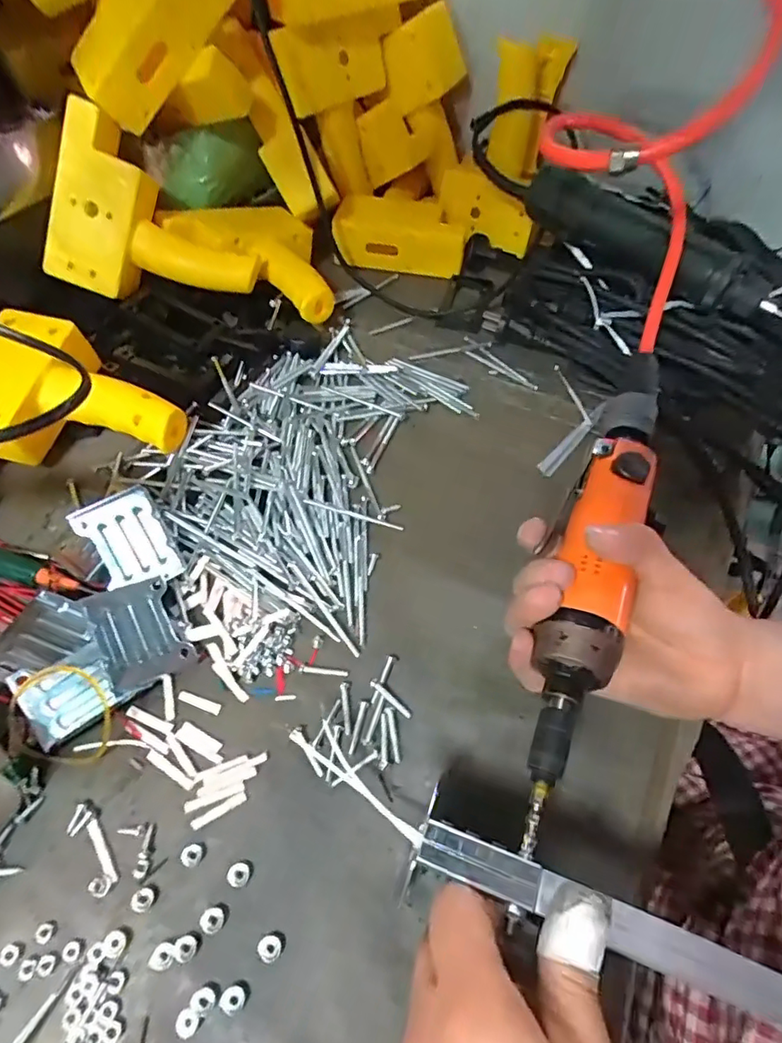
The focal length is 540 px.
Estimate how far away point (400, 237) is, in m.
0.502
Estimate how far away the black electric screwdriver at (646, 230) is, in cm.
44.7
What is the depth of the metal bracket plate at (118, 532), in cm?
33.1
